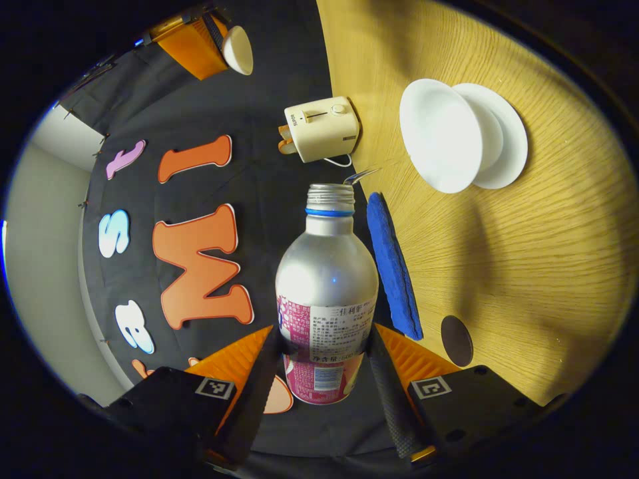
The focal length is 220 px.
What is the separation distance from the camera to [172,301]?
20.26 inches

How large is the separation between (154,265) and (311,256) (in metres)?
0.71

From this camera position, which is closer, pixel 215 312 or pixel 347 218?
pixel 347 218

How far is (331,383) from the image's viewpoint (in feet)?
0.36

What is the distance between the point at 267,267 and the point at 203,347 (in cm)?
34.8

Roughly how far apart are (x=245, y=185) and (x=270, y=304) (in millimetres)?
374

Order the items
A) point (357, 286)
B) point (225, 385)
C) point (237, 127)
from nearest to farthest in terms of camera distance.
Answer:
1. point (225, 385)
2. point (357, 286)
3. point (237, 127)

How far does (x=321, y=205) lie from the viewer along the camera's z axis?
104 millimetres

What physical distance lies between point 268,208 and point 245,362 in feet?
1.58

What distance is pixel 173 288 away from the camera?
52.6 centimetres

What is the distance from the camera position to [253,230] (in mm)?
546

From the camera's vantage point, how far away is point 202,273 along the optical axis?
21.25 inches

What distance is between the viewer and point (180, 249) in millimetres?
558

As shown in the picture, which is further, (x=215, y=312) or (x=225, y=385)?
(x=215, y=312)

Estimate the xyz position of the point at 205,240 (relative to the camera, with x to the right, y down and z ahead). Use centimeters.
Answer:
(-33.2, 0.2, 55.8)

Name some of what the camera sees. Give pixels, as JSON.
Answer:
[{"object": "dark round coaster", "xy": [456, 340]}, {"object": "silver water bottle", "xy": [326, 266]}, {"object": "wooden table", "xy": [532, 253]}, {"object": "white teacup", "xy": [440, 136]}]

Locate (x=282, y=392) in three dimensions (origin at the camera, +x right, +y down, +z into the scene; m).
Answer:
(-0.107, 0.500, 0.460)

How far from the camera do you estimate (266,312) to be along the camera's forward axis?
0.55m
